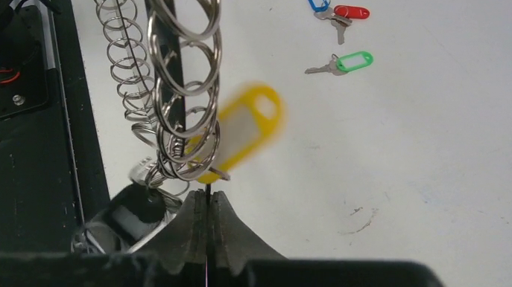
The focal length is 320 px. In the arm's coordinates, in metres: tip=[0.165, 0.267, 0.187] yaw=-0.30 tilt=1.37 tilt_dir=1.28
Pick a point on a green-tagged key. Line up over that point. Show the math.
Green-tagged key: pixel (358, 60)
Going straight down, the gripper lands at: (222, 266)
Offset right in the image ≈ 0.175 m
Offset up in the image ≈ 0.245 m
Image right, in the arm's axes = (cos(yaw), sin(yaw)) = (cos(-0.30), sin(-0.30)) = (0.955, -0.296)
Image up, in the arm's axes = (-sin(yaw), cos(yaw)) = (0.296, 0.955)
Move = offset right * image right + offset up * image up = 0.175 * (0.955, -0.296) + 0.245 * (0.296, 0.955) = (0.240, 0.182) m
Target = tip + move = (0.165, 0.267) + (0.240, 0.182) = (0.405, 0.449) m
Length of the move = sqrt(0.240^2 + 0.182^2) = 0.301 m
Lined up before moving (within 0.02 m)? 0.301 >= 0.02, so no
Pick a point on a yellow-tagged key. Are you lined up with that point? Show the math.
Yellow-tagged key: pixel (261, 120)
Going straight down, the gripper lands at: (222, 266)
Offset right in the image ≈ 0.049 m
Offset up in the image ≈ 0.161 m
Image right, in the arm's axes = (cos(yaw), sin(yaw)) = (cos(-0.30), sin(-0.30)) = (0.955, -0.296)
Image up, in the arm's axes = (-sin(yaw), cos(yaw)) = (0.296, 0.955)
Move = offset right * image right + offset up * image up = 0.049 * (0.955, -0.296) + 0.161 * (0.296, 0.955) = (0.094, 0.139) m
Target = tip + move = (0.165, 0.267) + (0.094, 0.139) = (0.259, 0.406) m
Length of the move = sqrt(0.094^2 + 0.139^2) = 0.168 m
Lined up (within 0.02 m)? 0.168 >= 0.02, so no
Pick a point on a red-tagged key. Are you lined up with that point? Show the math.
Red-tagged key: pixel (349, 12)
Going straight down, the gripper lands at: (222, 266)
Offset right in the image ≈ 0.180 m
Offset up in the image ≈ 0.329 m
Image right, in the arm's axes = (cos(yaw), sin(yaw)) = (cos(-0.30), sin(-0.30)) = (0.955, -0.296)
Image up, in the arm's axes = (-sin(yaw), cos(yaw)) = (0.296, 0.955)
Move = offset right * image right + offset up * image up = 0.180 * (0.955, -0.296) + 0.329 * (0.296, 0.955) = (0.269, 0.261) m
Target = tip + move = (0.165, 0.267) + (0.269, 0.261) = (0.434, 0.528) m
Length of the move = sqrt(0.269^2 + 0.261^2) = 0.375 m
Lined up (within 0.02 m)? 0.375 >= 0.02, so no
